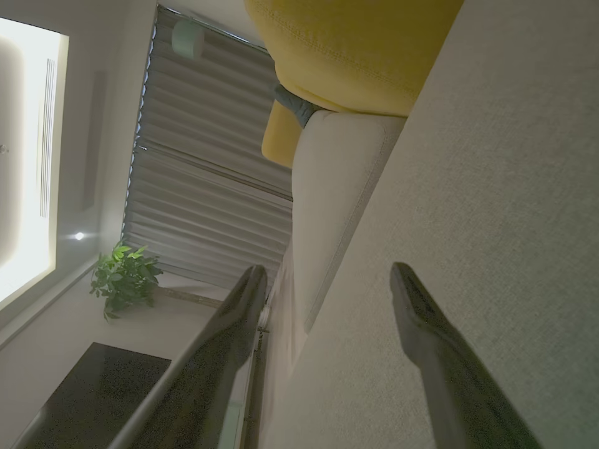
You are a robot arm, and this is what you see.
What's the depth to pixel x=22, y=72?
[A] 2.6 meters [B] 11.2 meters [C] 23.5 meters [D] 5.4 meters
A

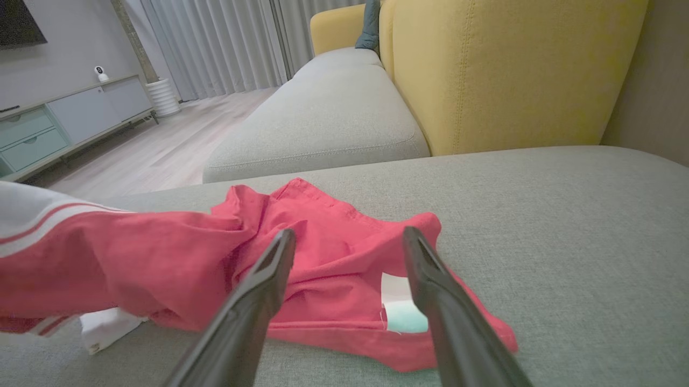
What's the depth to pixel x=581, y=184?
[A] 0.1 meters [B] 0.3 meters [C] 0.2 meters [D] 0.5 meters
B

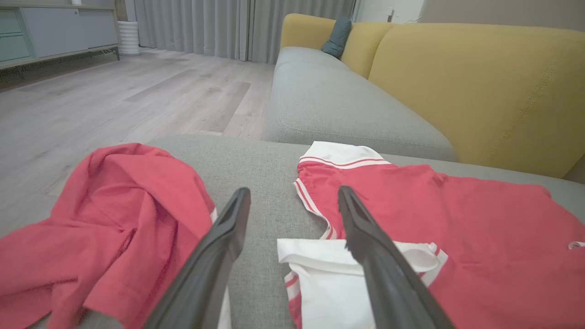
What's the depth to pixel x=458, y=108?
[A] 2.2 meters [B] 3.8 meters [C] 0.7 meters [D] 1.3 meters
C

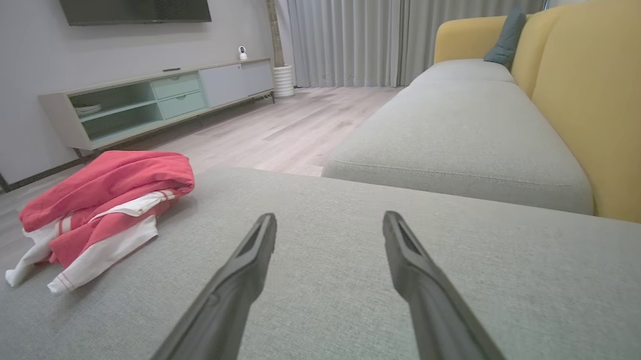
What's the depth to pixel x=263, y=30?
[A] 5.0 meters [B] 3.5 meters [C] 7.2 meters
B

